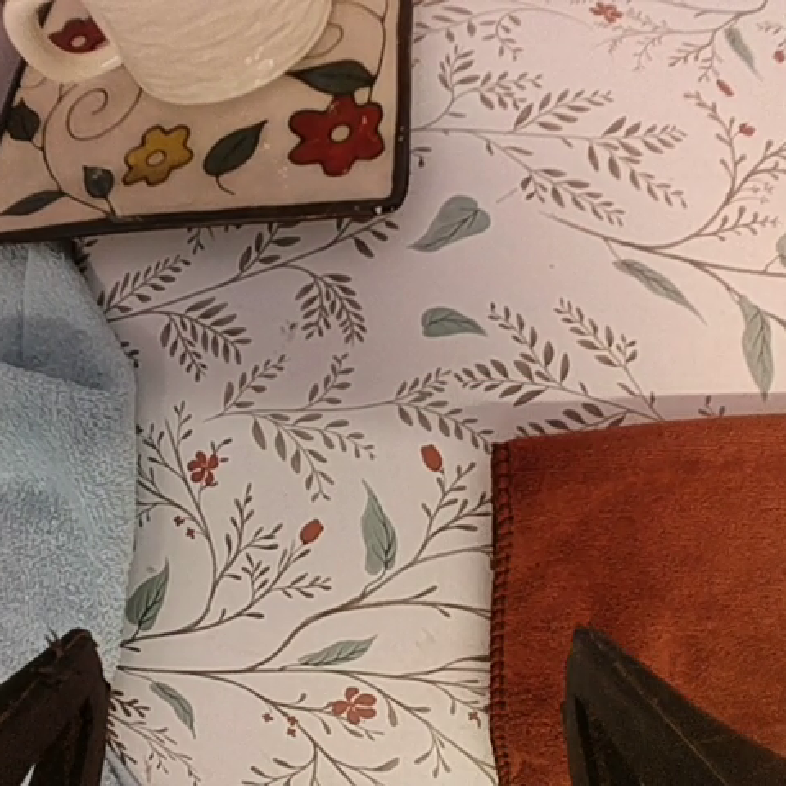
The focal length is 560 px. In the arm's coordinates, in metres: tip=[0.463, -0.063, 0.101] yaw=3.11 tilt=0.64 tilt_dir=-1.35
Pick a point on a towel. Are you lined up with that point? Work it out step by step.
Towel: pixel (4, 524)
Going straight down, the gripper lands at: (386, 578)
Offset right in the picture ≈ -0.145 m
Offset up in the picture ≈ 0.014 m
Picture right, in the arm's axes = (cos(yaw), sin(yaw)) = (cos(3.11), sin(3.11)) = (-1.000, 0.032)
Picture up, in the arm's axes = (-sin(yaw), cos(yaw)) = (-0.032, -1.000)
Move = offset right × picture right + offset up × picture up = -0.145 × (-1.000, 0.032) + 0.014 × (-0.032, -1.000) = (0.145, -0.019) m
Goal = tip + move = (0.463, -0.063) + (0.145, -0.019) = (0.608, -0.082) m
Distance to move = √(0.145² + (-0.019)²) = 0.146 m
Lined up (within 0.02 m)? 0.146 ≥ 0.02, so no
